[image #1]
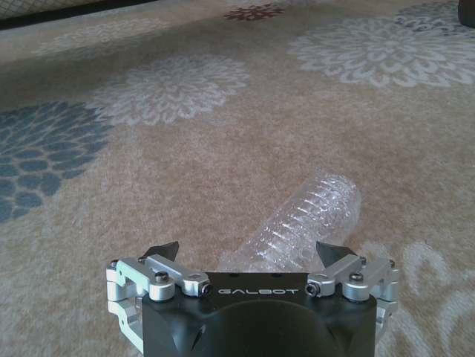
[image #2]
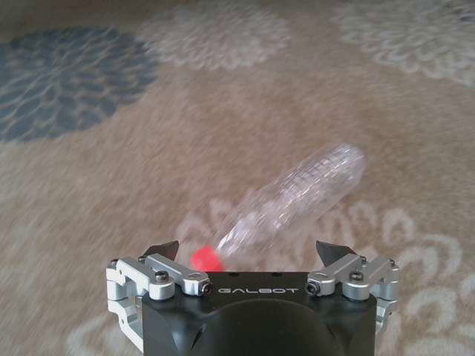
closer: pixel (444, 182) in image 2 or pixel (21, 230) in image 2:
pixel (21, 230) in image 2
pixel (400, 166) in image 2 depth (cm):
40
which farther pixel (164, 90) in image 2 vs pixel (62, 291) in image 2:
pixel (164, 90) in image 2
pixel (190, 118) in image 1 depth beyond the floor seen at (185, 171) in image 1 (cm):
11
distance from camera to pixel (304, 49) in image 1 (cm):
68
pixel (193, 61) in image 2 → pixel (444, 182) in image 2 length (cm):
47
